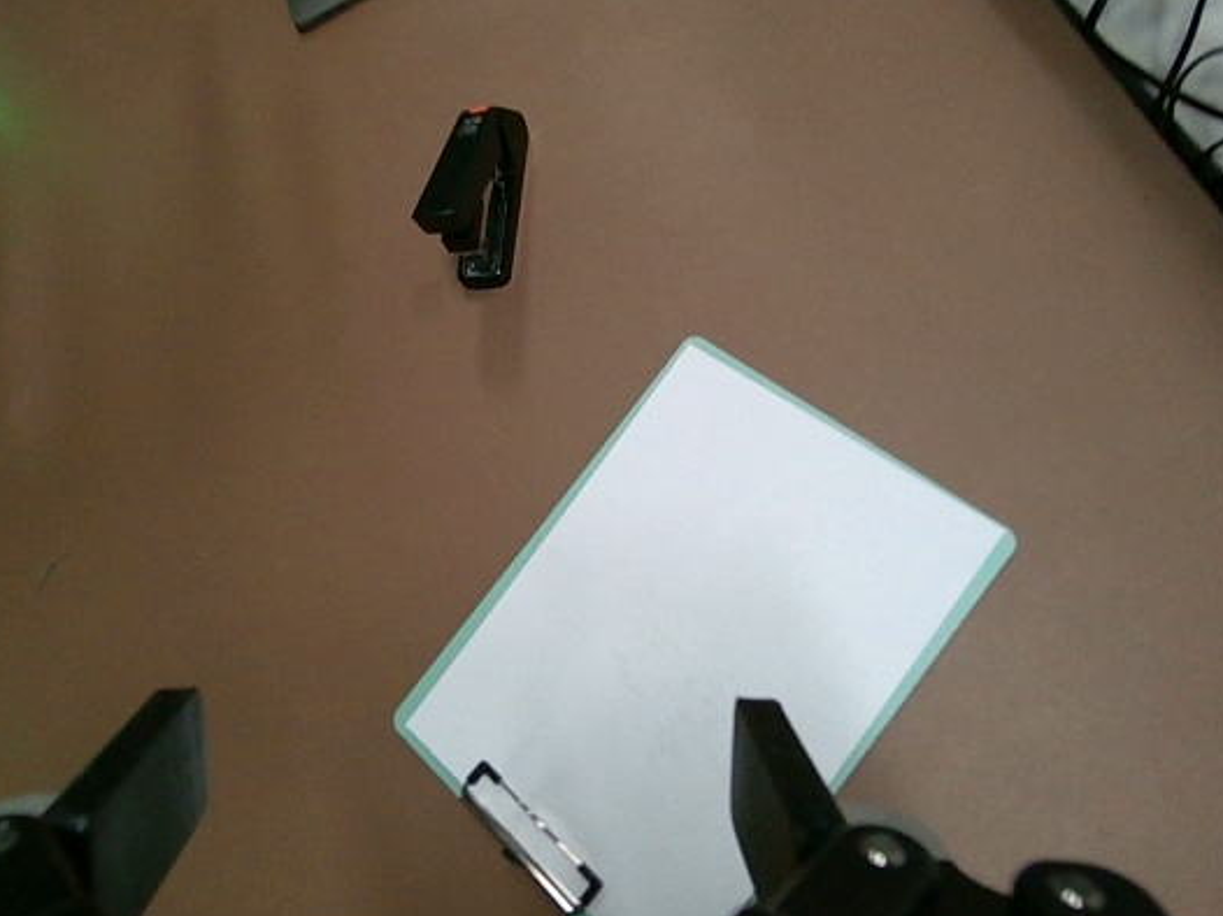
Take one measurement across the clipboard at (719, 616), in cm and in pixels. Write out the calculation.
True size ≈ 30.7 cm
Opposite edges: (525, 866), (860, 437)
Size in the image = √((860 - 525)² + (866 - 437)²) = 544 px
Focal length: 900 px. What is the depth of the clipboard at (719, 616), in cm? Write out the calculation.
Depth = focal length × true size / size in the image = 900 × 30.7 / 544 = 50.8 cm
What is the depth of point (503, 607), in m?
0.560
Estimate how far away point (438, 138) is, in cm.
71.9
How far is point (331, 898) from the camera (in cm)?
53.5
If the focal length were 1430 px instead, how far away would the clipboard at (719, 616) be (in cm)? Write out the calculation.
Depth = focal length × true size / size in the image = 1430 × 30.7 / 544 = 80.7 cm
